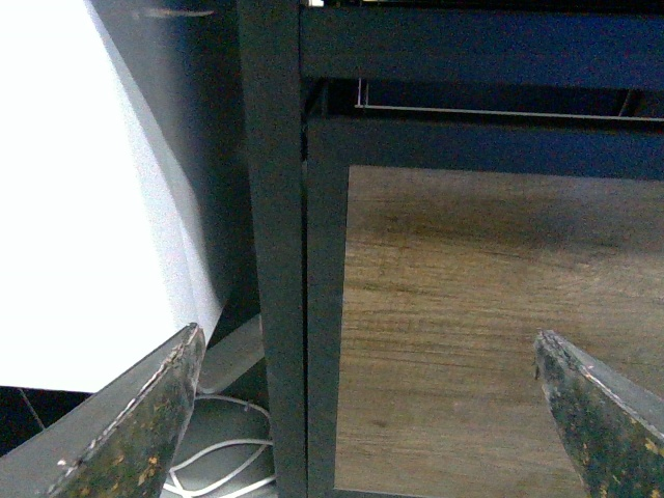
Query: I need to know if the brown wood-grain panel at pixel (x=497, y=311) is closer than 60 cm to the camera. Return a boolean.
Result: true
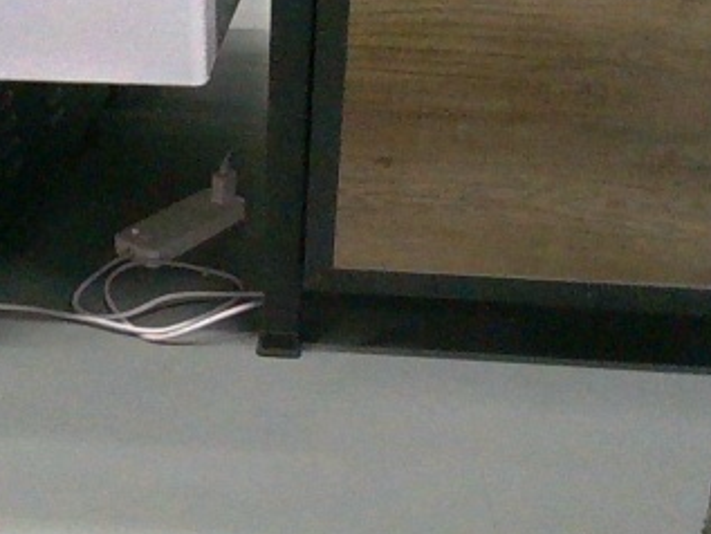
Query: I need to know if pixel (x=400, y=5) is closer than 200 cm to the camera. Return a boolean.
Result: true
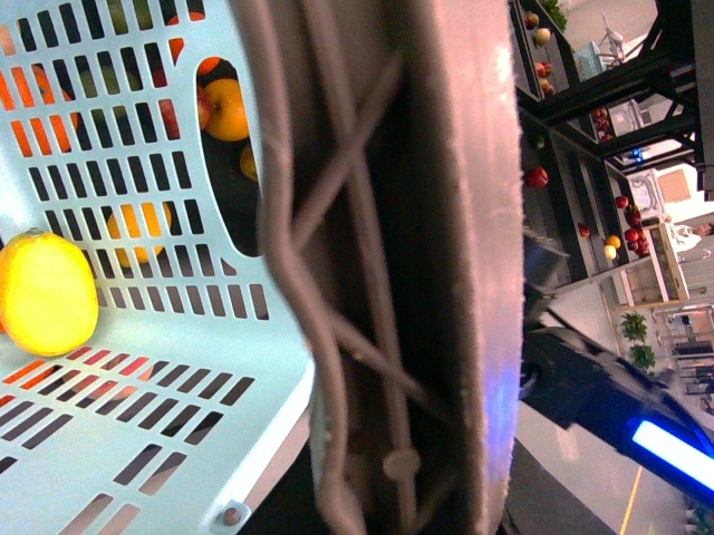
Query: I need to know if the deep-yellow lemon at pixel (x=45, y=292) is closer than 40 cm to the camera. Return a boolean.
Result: true
